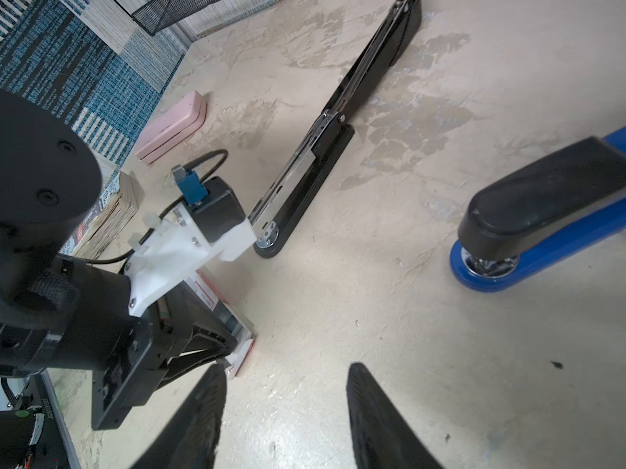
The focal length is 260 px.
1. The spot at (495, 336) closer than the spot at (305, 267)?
Yes
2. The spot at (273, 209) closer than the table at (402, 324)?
No
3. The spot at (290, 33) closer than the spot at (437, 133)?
No
